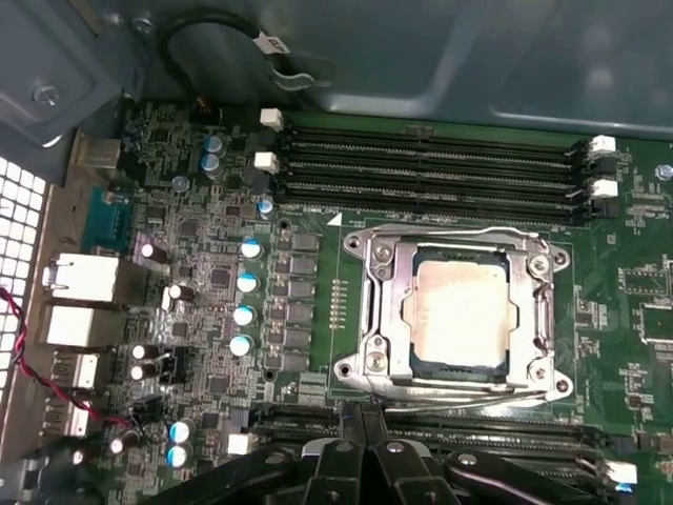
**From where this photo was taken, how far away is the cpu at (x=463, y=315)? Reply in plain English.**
About 177 mm.

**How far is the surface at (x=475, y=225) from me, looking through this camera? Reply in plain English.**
About 190 mm from the camera.

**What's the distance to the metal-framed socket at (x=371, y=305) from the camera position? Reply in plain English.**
182 mm.

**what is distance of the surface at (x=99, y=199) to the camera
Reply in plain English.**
Roughly 181 mm from the viewpoint.

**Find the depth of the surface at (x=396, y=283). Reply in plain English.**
Close to 181 mm.

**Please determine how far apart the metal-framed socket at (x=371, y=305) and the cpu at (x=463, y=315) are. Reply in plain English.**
Somewhere around 39 mm.

